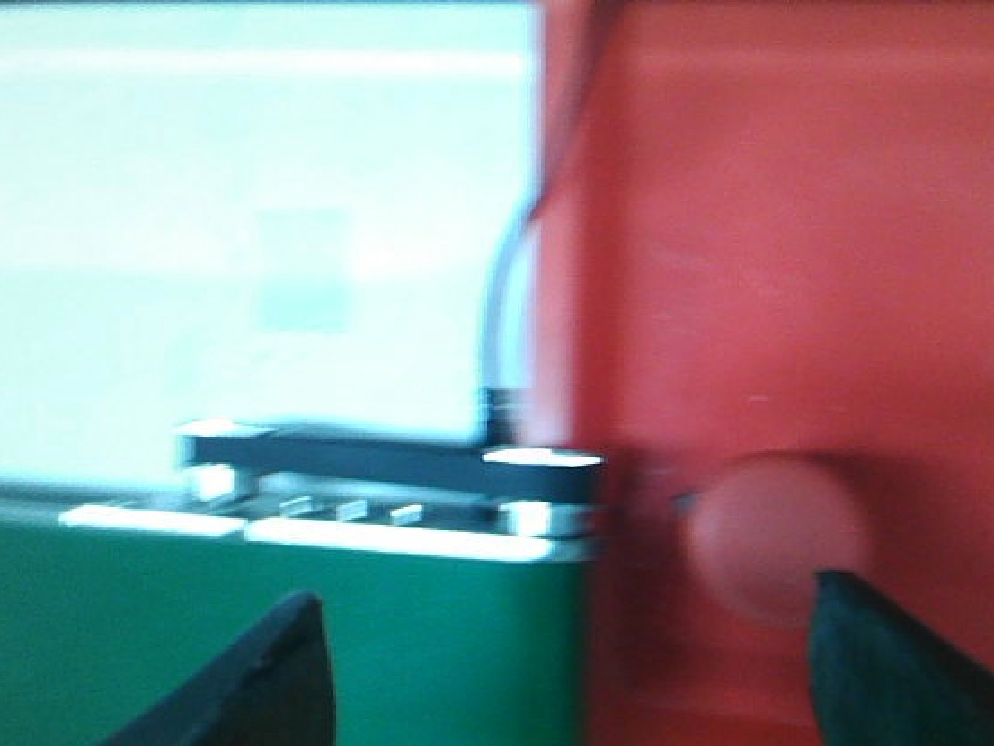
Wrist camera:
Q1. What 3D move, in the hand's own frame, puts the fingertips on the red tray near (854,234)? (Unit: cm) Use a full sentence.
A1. The gripper should go 8.1 cm to the right, 2.8 cm up and 16.1 cm forward.

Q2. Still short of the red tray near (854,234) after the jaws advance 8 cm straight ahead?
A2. Yes

